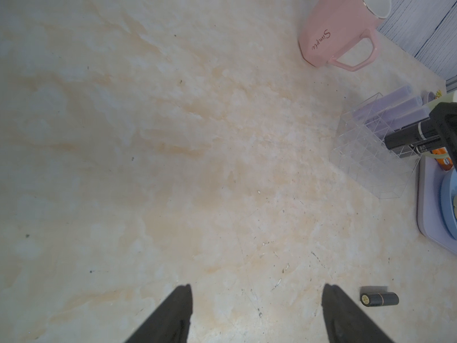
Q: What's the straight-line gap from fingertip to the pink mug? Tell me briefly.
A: roughly 32.1 centimetres
